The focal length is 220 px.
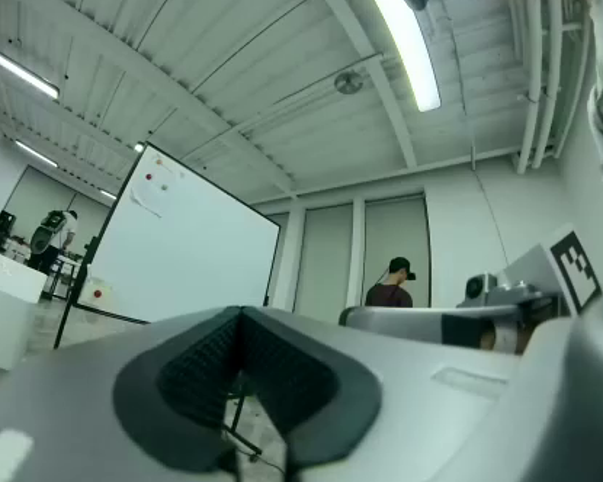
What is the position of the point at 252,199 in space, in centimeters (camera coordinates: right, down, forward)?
(-80.6, -68.3, 353.1)

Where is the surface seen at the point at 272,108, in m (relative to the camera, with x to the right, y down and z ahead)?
(-0.207, -1.139, 1.664)

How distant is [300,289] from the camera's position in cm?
292.7

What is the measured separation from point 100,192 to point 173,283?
4.678 meters

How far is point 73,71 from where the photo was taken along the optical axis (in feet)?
3.748

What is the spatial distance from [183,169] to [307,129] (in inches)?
61.64

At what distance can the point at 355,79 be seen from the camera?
4.060 feet

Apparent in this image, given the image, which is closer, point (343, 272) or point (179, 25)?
point (179, 25)

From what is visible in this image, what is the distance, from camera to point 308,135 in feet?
7.434

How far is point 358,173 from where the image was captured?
9.255 ft

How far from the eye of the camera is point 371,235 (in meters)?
2.738

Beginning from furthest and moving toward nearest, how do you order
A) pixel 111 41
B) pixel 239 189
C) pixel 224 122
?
pixel 239 189
pixel 224 122
pixel 111 41

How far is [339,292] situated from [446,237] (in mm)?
1296

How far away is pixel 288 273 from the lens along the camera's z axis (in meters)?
2.953

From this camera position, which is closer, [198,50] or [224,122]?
[198,50]

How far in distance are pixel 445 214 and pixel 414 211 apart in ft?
1.222

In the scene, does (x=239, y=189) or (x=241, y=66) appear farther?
(x=239, y=189)

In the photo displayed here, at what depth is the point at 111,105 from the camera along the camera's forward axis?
1730mm

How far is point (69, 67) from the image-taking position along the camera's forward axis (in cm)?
107.0

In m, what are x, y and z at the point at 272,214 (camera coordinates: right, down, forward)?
(-0.472, -0.442, 3.611)

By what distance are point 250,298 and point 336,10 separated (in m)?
1.938

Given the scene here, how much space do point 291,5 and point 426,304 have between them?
2840 mm

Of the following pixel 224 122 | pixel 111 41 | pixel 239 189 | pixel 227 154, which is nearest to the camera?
pixel 111 41
